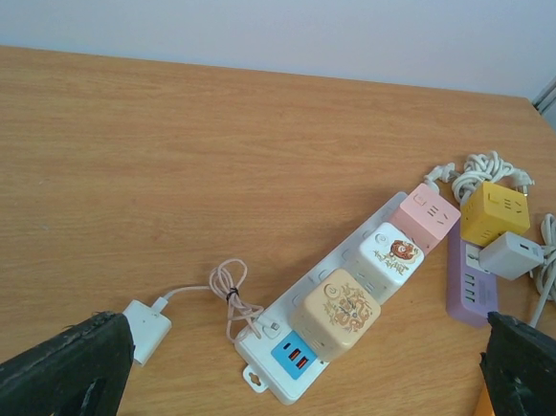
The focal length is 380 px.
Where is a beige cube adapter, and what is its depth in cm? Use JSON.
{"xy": [337, 313], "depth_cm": 31.9}
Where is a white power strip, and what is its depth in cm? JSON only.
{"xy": [264, 373], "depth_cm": 33.5}
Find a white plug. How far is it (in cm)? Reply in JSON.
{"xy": [149, 325], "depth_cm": 33.2}
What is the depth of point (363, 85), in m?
0.70
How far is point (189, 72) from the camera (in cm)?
59.3
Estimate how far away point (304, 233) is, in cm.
46.8
